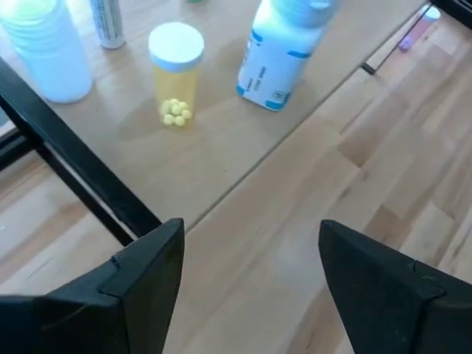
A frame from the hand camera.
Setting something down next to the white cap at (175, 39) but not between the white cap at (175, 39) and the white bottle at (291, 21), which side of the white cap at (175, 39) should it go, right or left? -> Left.
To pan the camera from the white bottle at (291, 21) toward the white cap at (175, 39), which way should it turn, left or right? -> Left.
